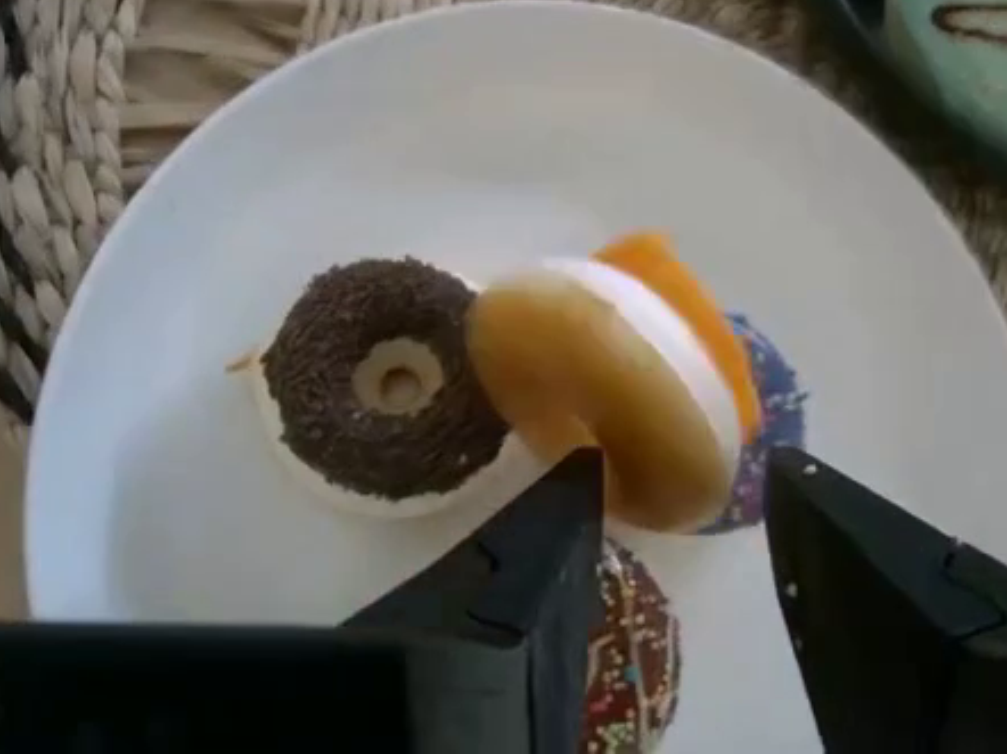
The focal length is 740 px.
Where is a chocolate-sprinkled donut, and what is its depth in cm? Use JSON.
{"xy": [379, 379], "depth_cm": 13.3}
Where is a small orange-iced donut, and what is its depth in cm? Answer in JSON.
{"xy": [623, 392], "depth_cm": 10.5}
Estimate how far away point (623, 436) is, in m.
0.11
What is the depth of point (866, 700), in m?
0.07
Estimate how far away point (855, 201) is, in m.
0.18
